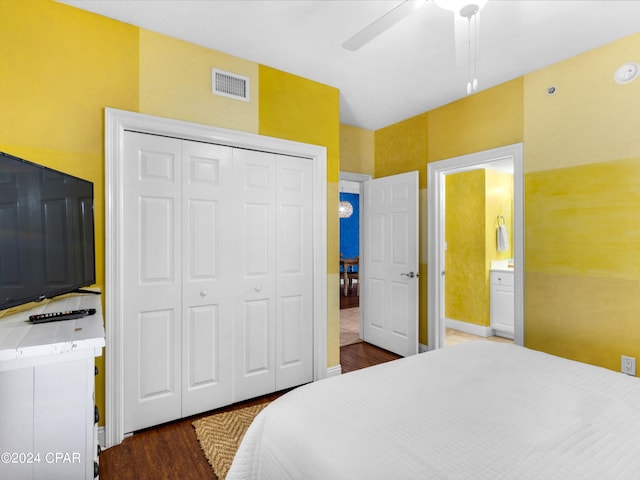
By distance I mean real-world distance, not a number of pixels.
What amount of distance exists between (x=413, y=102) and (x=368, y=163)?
3.18 ft

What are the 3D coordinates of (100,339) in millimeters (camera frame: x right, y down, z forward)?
(-702, 318, 1104)

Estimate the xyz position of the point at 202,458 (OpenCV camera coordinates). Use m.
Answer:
(-0.69, 1.28, 2.02)

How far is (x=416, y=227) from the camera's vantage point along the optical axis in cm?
359

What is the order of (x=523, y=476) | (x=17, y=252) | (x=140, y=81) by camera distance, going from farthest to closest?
(x=140, y=81), (x=17, y=252), (x=523, y=476)

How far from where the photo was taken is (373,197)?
161 inches

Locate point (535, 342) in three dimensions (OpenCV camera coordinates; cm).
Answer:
(177, 84, 283)

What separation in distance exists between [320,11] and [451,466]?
7.67 ft

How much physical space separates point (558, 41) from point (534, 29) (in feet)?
0.93

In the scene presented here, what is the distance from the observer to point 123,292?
87.4 inches

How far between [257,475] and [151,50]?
8.37 ft

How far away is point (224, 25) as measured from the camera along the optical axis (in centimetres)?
225

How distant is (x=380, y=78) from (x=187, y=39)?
61.1 inches

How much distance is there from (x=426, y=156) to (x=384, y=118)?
660mm

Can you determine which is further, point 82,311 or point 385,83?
point 385,83

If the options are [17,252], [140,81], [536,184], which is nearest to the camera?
[17,252]

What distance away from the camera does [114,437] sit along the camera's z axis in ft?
7.07

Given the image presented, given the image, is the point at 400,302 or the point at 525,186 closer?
the point at 525,186

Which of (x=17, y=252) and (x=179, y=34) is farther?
(x=179, y=34)

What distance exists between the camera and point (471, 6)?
1564mm

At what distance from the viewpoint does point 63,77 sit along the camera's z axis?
6.73 ft

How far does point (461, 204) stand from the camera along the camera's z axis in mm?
4832

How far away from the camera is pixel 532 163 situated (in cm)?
285
